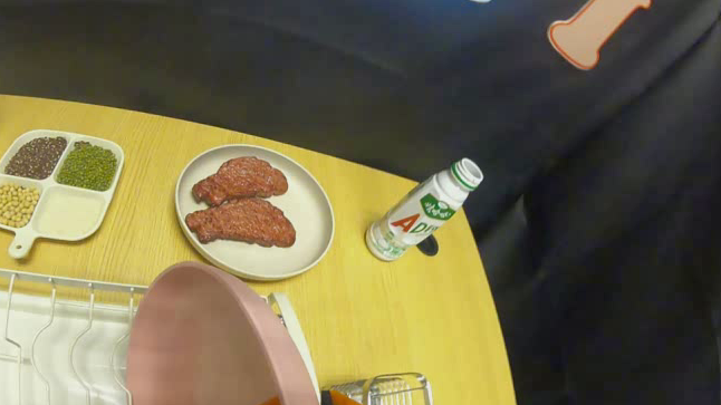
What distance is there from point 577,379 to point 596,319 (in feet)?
0.53

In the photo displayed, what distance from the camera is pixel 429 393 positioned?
287 millimetres

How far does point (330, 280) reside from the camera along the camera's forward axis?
17.35 inches

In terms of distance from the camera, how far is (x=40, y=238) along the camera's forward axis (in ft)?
0.86

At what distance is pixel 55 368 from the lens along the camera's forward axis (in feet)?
0.65

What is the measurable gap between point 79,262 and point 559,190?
0.92 m

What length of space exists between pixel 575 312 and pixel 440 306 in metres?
0.43

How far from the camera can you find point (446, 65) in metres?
0.50

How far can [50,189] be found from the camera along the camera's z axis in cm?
29.3

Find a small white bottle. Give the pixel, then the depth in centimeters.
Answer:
(423,210), 43.2 centimeters

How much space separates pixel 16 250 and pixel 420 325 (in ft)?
1.62

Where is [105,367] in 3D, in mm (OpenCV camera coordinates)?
(-220, 159, 229)

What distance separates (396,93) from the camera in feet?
1.75

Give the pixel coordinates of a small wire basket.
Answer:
(401, 401)

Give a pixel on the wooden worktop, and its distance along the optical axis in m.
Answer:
(388,317), 0.447 m

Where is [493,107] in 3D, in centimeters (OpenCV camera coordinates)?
(23.3, -19.4, 58.9)

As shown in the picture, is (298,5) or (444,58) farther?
(444,58)

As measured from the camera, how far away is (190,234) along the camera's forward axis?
0.35 metres

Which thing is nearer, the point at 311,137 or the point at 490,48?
the point at 490,48

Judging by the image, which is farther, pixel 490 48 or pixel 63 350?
pixel 490 48
